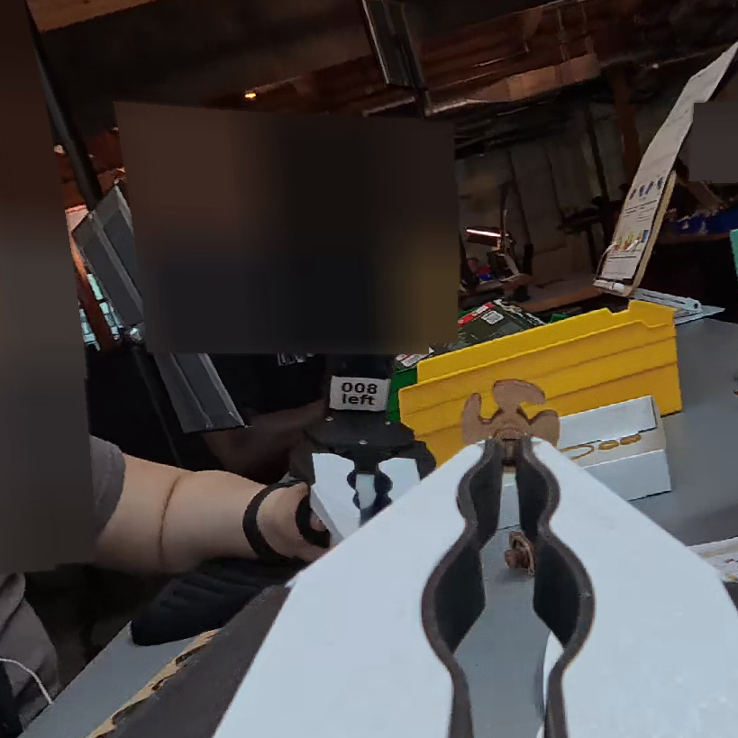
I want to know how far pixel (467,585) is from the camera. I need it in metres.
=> 0.100
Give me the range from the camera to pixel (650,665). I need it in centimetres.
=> 7.3
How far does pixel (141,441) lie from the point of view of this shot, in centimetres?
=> 151.8
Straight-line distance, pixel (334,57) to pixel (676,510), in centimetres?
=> 539.5
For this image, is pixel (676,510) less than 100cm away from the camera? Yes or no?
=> yes
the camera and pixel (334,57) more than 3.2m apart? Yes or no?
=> yes
